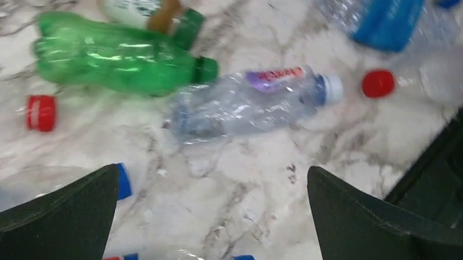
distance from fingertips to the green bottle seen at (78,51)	6.9 inches
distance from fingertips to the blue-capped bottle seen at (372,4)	12.6 inches
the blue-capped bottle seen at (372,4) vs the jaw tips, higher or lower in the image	higher
